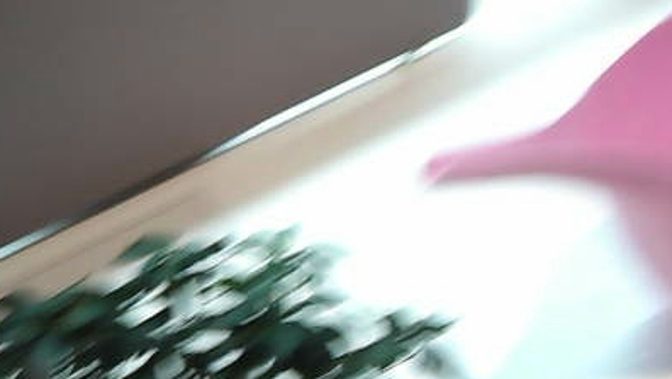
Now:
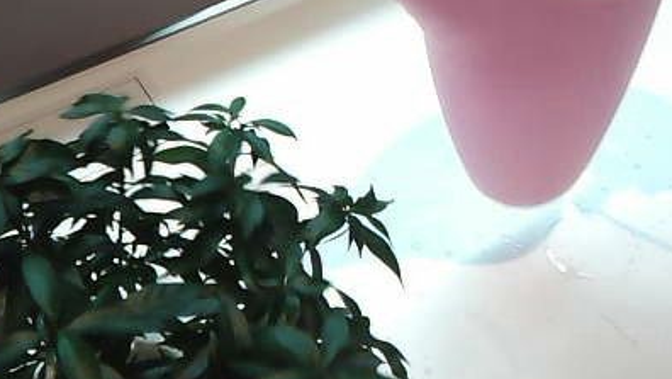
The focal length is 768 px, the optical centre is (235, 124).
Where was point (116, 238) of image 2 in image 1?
[173, 376]
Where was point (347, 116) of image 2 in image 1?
[408, 221]
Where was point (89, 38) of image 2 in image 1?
[152, 159]
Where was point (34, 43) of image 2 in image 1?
[101, 168]
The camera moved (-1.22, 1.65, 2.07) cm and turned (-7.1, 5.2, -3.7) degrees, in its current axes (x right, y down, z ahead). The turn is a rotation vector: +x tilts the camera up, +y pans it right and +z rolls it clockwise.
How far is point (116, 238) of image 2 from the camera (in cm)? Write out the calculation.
In image 1: (173, 376)
Lens distortion: small
Without the rotation = (173, 376) rotated by (7.1, -5.2, 3.7) degrees = (92, 270)
Shift in y = 270 − 238 = 32 px
Pixels from centre = 270 − 124 = 146 px
Depth = (focal length × move down − pixels from centre × move ahead) ÷ shift = (768 × 1.65 − 146 × 2.07) ÷ 32 = (1267.2 − 302.22) ÷ 32 = 964.98 ÷ 32 = 30.2 cm
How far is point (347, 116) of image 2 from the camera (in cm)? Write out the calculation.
In image 1: (408, 221)
Lens distortion: small
Without the rotation = (408, 221) rotated by (7.1, -5.2, 3.7) degrees = (331, 133)
Shift in y = 133 − 116 = 17 px
Pixels from centre = 133 − 124 = 9 px
Depth = (focal length × move down − pixels from centre × move ahead) ÷ shift = (768 × 1.65 − 9 × 2.07) ÷ 17 = (1267.2 − 18.63) ÷ 17 = 1248.57 ÷ 17 = 73.4 cm
